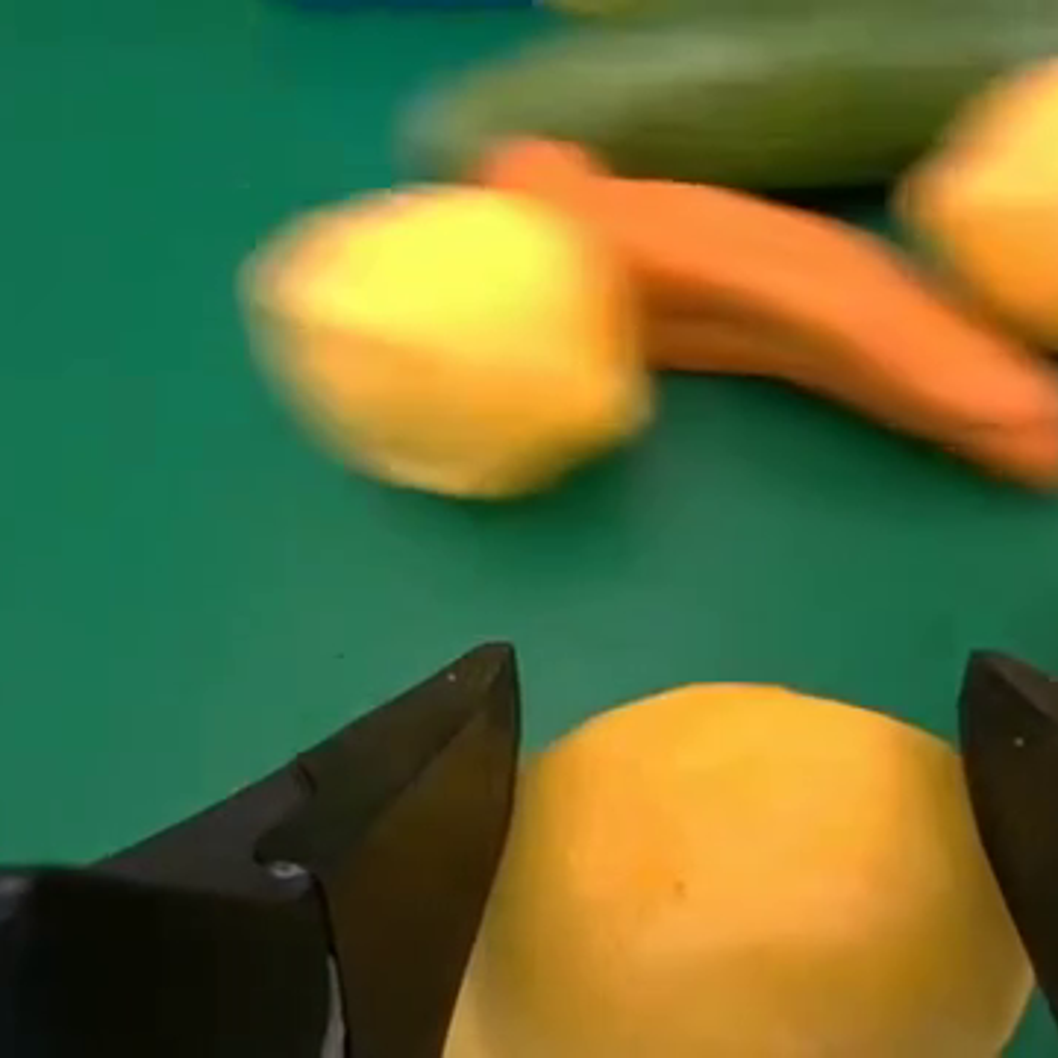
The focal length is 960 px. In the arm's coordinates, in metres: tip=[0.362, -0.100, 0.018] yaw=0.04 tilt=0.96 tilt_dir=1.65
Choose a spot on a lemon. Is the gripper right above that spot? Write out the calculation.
Lemon: at (736, 877)
Going straight down, the gripper lands at: (722, 704)
Offset right in the image: about 0.000 m
Offset up in the image: about -0.021 m
Image right, in the arm's axes = (cos(yaw), sin(yaw)) = (cos(0.04), sin(0.04)) = (0.999, 0.040)
Image up, in the arm's axes = (-sin(yaw), cos(yaw)) = (-0.040, 0.999)
Move = offset right * image right + offset up * image up = 0.000 * (0.999, 0.040) + (-0.021) * (-0.040, 0.999) = (0.001, -0.021) m
Goal = tip + move = (0.362, -0.100) + (0.001, -0.021) = (0.363, -0.121) m
Length of the move = sqrt(0.001^2 + (-0.021)^2) = 0.021 m
Lined up (within 0.02 m)? 0.021 >= 0.02, so no
